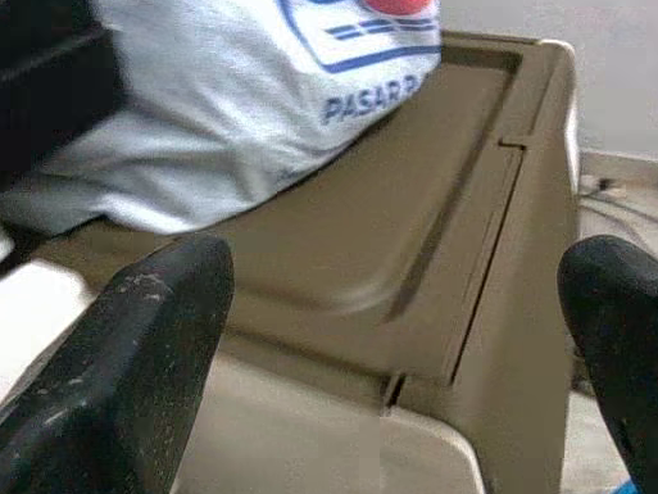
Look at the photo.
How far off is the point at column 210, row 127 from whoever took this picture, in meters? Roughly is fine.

0.24 meters

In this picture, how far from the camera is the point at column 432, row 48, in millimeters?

314 millimeters

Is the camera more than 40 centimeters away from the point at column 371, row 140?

no

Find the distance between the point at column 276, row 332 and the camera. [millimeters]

194 millimeters

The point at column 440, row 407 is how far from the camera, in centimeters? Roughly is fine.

16 centimeters

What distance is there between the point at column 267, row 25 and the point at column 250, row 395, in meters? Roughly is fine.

0.16 meters

